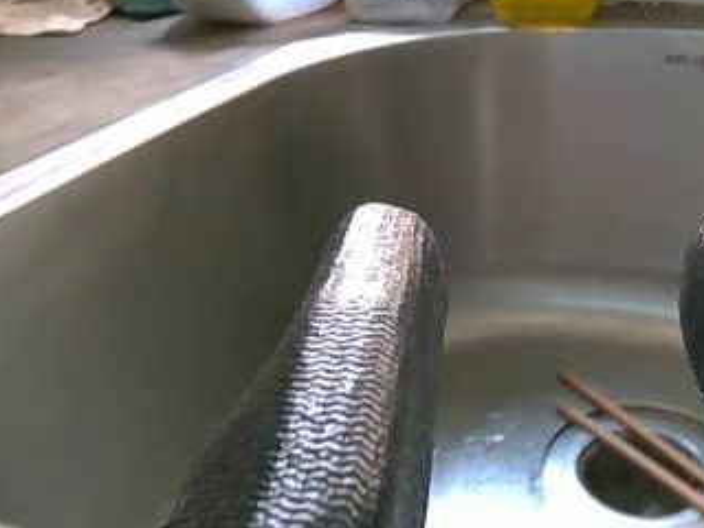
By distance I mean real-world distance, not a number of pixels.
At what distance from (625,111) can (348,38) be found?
6.91 inches

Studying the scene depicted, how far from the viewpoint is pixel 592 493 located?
1.532 ft

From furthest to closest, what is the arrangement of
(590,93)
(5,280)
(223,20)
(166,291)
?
(223,20) → (590,93) → (166,291) → (5,280)

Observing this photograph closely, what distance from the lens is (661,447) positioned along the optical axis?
47.5cm

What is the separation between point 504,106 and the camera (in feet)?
1.79

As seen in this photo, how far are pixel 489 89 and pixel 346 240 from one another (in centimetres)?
47.2

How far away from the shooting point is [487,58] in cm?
54.0

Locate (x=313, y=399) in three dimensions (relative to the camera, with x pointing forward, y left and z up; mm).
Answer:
(68, 3, -10)

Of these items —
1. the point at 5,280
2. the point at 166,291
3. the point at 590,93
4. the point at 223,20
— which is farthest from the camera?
the point at 223,20

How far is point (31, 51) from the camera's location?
0.60m

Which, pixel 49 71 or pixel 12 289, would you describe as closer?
pixel 12 289

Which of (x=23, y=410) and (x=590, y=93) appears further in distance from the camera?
(x=590, y=93)

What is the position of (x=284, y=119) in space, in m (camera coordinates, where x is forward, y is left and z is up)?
(0.490, 0.035, 0.078)

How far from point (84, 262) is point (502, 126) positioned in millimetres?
275

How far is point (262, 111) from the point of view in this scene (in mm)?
476

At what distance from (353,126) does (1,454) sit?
0.26m

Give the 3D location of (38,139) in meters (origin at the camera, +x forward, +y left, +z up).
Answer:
(0.419, 0.137, 0.056)

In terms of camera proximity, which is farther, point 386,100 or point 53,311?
point 386,100

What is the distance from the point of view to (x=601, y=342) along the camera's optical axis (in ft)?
1.80

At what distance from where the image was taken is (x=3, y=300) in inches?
13.68

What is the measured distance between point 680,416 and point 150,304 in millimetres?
292

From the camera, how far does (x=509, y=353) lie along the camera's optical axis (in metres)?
0.56

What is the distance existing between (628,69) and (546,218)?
0.11 m
